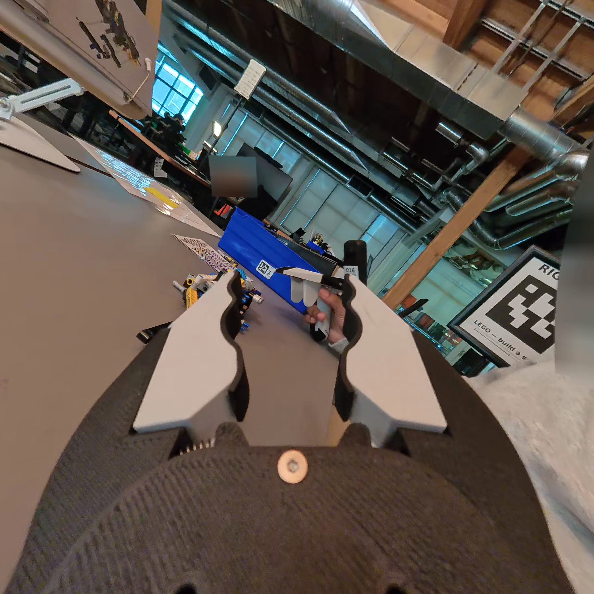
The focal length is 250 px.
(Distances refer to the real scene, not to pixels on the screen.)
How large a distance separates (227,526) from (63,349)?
16.4cm

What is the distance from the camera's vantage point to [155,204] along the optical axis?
1.801ft

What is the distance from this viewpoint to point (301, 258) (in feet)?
1.838

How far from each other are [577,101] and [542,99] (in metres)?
0.544

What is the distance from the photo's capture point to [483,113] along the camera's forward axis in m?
2.149

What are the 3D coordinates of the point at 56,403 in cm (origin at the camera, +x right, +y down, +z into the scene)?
(-11.8, 5.2, 12.2)

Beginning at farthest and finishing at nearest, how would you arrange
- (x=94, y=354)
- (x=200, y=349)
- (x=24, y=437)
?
(x=94, y=354) > (x=24, y=437) > (x=200, y=349)

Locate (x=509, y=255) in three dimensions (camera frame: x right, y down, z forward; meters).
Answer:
(3.210, -0.624, 3.766)

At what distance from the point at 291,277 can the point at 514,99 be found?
9.559ft

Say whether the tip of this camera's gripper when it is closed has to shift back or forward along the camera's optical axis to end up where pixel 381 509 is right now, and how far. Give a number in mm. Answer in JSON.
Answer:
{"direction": "back", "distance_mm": 108}

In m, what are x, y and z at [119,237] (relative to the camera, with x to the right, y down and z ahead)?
(-0.223, -0.075, 0.314)

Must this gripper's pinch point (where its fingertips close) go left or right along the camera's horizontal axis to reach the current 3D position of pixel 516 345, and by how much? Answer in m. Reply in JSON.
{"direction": "right", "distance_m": 0.592}

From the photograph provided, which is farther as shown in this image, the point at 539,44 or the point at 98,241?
the point at 539,44

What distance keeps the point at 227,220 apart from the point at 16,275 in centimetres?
253.7

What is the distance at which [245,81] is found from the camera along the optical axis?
8.307ft

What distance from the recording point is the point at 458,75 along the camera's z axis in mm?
2134

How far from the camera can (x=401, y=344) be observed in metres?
0.085

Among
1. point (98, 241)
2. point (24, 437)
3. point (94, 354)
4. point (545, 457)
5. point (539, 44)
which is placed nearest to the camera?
point (24, 437)

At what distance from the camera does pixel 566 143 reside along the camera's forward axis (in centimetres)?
207.0

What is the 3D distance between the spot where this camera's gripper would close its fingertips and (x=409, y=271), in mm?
2998

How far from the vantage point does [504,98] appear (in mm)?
2080

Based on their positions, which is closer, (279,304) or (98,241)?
(98,241)

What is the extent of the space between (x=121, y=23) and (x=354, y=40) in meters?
3.016

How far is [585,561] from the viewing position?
0.161 metres

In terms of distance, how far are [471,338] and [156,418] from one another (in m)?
0.863

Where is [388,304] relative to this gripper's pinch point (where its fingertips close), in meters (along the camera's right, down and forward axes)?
(1.059, 0.098, 2.723)
